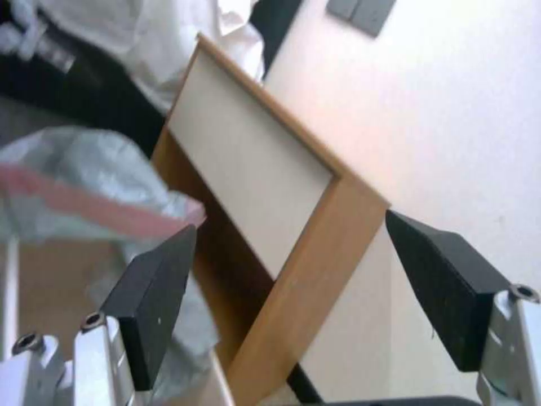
Query: From the camera, how far is the point at x=256, y=124? (in centimeters) Format: JSON
Result: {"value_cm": 45.9}
Query: Guess how far the point at x=306, y=65 is from the lens. (in centimeters) Format: JSON
Result: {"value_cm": 81.9}
Query: how far away is the point at x=220, y=171 from the camera in this shot
(in centimeters) Format: JSON
Result: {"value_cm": 50.1}
Query: Compute the norm of the vector from the point at x=162, y=148 to the point at x=220, y=171. (in centimeters) Format: JSON
Result: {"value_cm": 20.5}
Query: Between the point at x=268, y=250 and the point at x=298, y=338, which is nearer the lens? Format: JSON
Result: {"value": "point at x=268, y=250"}
Query: the point at x=298, y=252 or the point at x=162, y=148 nearer to camera
Format: JSON
Result: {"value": "point at x=298, y=252"}
Query: What is the direct line distance between the point at x=256, y=124 and the point at x=298, y=252? (in centimeters) Format: JSON
Result: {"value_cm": 17.5}
